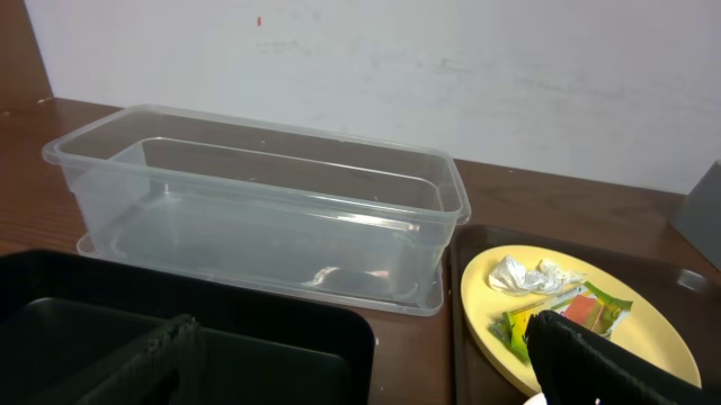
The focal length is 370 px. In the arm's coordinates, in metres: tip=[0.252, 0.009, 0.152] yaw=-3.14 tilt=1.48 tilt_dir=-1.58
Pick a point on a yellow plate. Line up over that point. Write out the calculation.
Yellow plate: pixel (665, 339)
Spot straight below the gripper: below the image
Offset right in the image: about 0.280 m
Offset up in the image: about 0.137 m
Image right, in the arm's axes = (cos(yaw), sin(yaw)) = (cos(-3.14), sin(-3.14)) = (-1.000, -0.002)
Image up, in the arm's axes = (-sin(yaw), cos(yaw)) = (0.002, -1.000)
Move = offset right * image right + offset up * image up = 0.280 * (-1.000, -0.002) + 0.137 * (0.002, -1.000) = (-0.280, -0.138) m
Target = tip + move = (0.252, 0.009) + (-0.280, -0.138) = (-0.028, -0.129) m
Distance to move = sqrt((-0.280)^2 + (-0.138)^2) = 0.312 m
Lined up already (within 0.02 m)? 0.312 >= 0.02, so no
